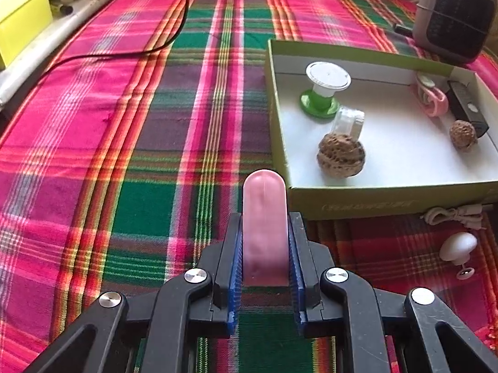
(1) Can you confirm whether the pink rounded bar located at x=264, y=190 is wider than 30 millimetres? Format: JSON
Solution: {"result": false}
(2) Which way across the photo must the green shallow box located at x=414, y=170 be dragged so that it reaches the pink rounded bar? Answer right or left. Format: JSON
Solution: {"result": "left"}
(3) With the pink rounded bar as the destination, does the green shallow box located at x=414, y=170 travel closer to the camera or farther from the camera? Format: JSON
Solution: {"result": "closer"}
